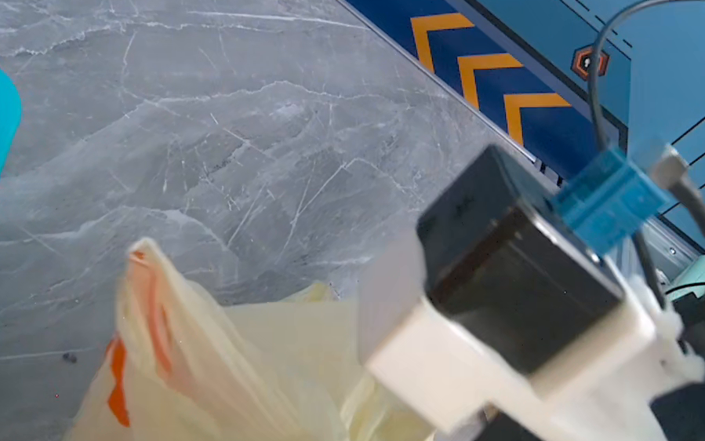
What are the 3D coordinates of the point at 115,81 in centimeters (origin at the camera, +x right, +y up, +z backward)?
(-19.5, 10.9, -44.8)

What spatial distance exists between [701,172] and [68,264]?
0.729m

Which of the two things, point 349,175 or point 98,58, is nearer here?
point 98,58

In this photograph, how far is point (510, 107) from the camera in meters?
0.736

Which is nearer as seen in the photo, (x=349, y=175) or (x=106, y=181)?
(x=106, y=181)

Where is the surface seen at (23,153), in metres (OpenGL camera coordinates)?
(-0.228, 0.044, -0.382)

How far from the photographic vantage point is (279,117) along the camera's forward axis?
1.680 ft

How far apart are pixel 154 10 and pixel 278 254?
260mm

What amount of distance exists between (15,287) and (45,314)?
24 mm

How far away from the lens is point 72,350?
0.331 metres

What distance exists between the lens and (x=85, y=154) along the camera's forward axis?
401 mm

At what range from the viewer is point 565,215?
0.102 metres

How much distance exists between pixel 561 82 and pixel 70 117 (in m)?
0.573

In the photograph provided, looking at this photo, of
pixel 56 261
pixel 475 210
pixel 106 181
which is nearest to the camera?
pixel 475 210

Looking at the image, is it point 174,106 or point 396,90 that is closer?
point 174,106

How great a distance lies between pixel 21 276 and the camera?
1.115 feet

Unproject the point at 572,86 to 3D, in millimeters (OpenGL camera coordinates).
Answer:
(294, 168, -684)

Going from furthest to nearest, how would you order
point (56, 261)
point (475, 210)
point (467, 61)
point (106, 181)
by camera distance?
point (467, 61), point (106, 181), point (56, 261), point (475, 210)

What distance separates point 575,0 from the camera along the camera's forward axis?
2.047ft

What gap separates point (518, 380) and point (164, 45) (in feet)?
1.558

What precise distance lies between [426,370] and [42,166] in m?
0.365

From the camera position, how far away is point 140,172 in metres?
0.414

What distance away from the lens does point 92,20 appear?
1.542 feet
